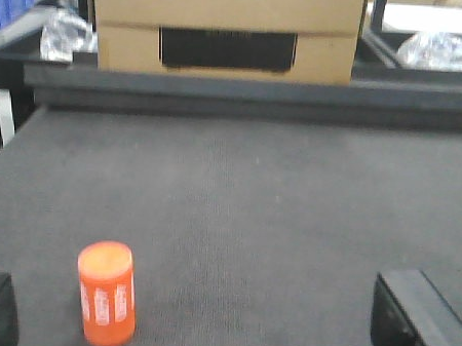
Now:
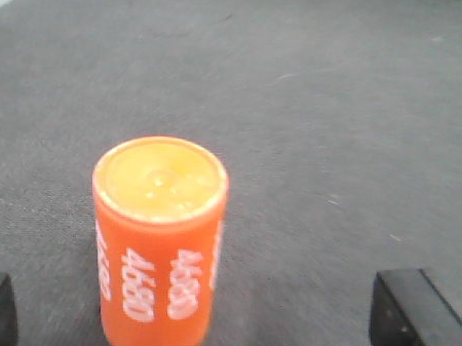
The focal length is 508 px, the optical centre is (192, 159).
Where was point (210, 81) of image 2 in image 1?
[124, 204]
